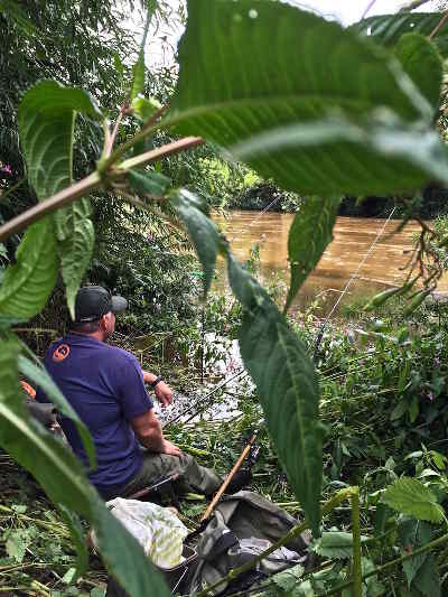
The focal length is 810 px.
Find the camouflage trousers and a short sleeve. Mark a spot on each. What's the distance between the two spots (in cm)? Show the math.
Camouflage trousers: at (170, 467), depth ≈ 447.2 cm
Short sleeve: at (132, 388), depth ≈ 414.0 cm
Difference in the image plane ≈ 50.4 cm
Depth difference = 447.2 − 414.0 = 33.2 cm
Distance = √(difference in the image plane² + depth difference²) = √(50.4² + 33.2²) = 60.4 cm
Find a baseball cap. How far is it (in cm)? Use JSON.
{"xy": [96, 304], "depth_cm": 422.2}
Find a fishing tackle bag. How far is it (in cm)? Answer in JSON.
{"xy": [244, 543], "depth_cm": 363.8}
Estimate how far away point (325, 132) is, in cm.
164.8
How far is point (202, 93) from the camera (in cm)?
179.5
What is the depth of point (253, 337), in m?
1.915
